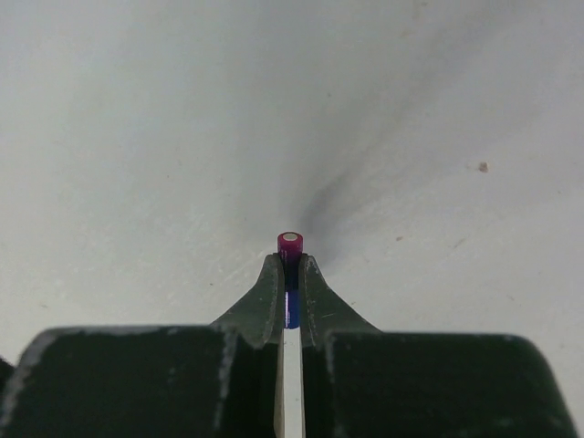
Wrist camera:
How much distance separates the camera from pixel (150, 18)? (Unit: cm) 12.6
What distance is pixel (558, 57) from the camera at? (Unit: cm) 13.5
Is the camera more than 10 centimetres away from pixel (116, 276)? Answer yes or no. yes
